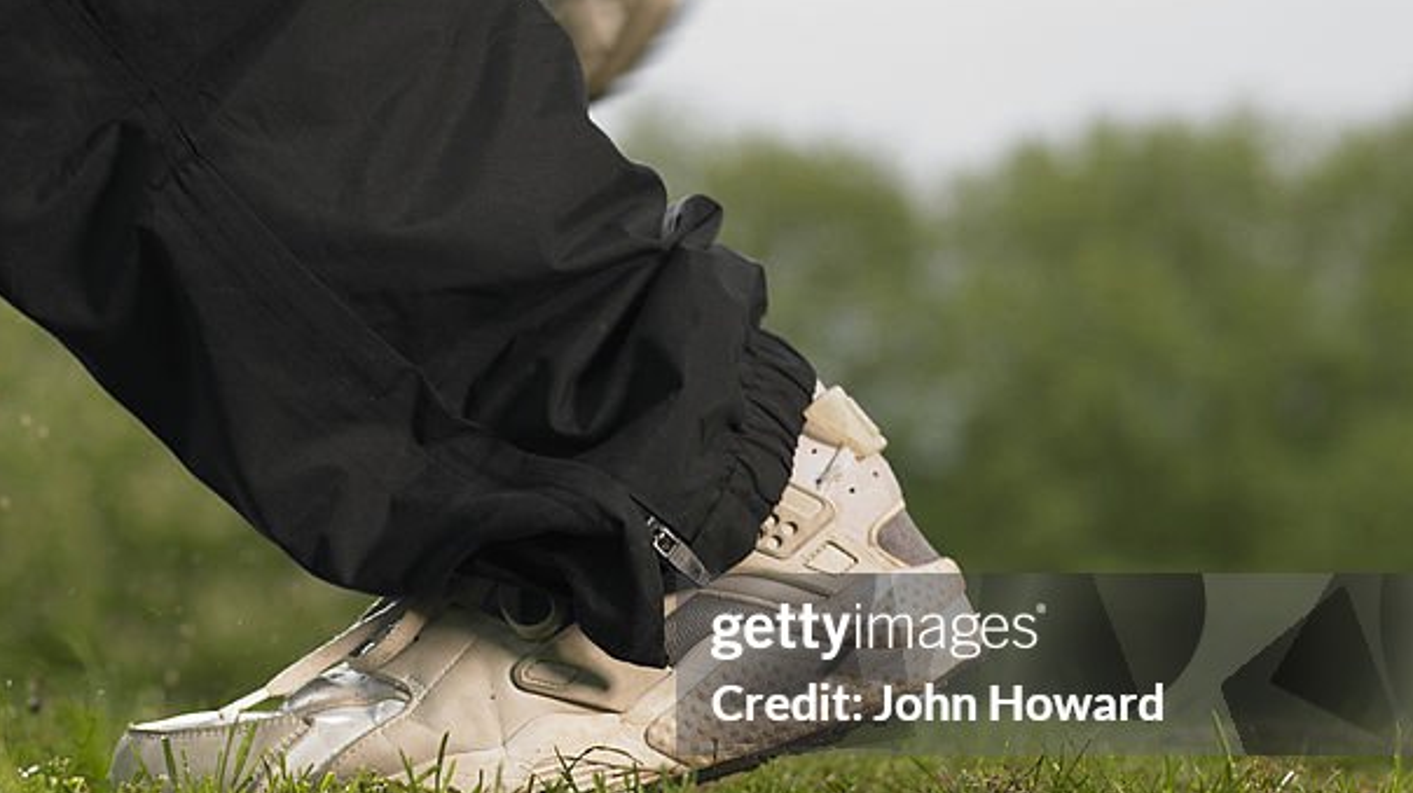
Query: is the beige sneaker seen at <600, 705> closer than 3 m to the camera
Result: yes
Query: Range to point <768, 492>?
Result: Approximately 1.112 m.
